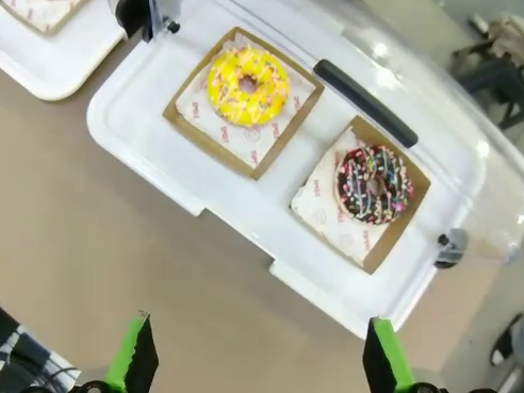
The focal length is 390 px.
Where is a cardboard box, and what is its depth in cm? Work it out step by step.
Location: (214, 147)
Edges: (196, 68), (292, 136)
Apparent size = sqrt((292 - 196)**2 + (136 - 68)**2) = 118 px
Real size ~ 13.5 cm
Distance from the camera = focal length * real size / apparent size = 390 * 13.5 / 118 = 44.6 cm
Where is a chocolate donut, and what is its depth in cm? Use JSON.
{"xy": [375, 190], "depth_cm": 43.2}
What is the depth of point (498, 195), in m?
0.292
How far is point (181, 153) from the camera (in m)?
0.432
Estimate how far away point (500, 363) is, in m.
1.421
